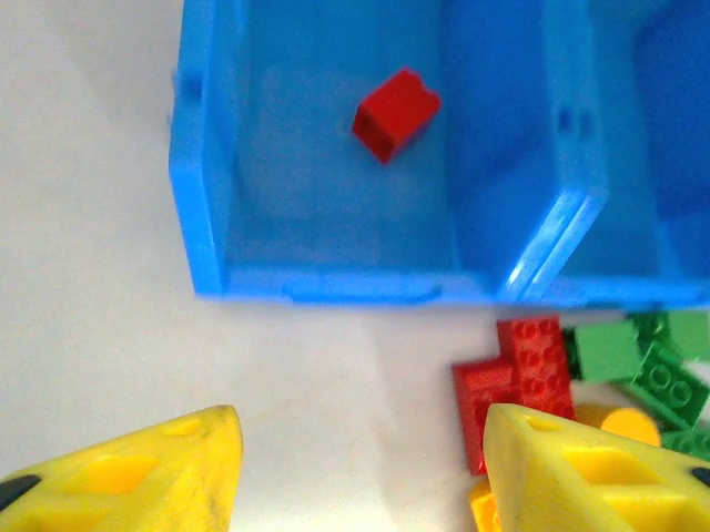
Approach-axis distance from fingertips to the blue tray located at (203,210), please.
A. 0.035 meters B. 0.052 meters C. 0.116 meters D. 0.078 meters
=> D
